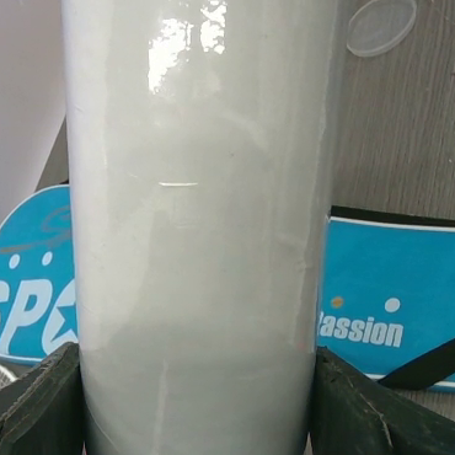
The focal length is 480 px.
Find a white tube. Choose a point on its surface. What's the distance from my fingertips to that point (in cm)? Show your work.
Where the fingertips would meet: pixel (198, 356), depth: about 14.9 cm
White tube: pixel (203, 100), depth: about 8.9 cm
Ahead = object depth - fingertip depth = 8.9 - 14.9 = -6.0 cm
Right of the fingertips: about 0.2 cm
Down from the fingertips: about -5.5 cm
Distance = sqrt(ahead^2 + right^2 + down^2) = sqrt((-6.0)^2 + 0.2^2 + (-5.5)^2) = 8.1 cm
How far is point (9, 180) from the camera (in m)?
0.740
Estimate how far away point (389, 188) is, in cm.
38.0
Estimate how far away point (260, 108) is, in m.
0.091
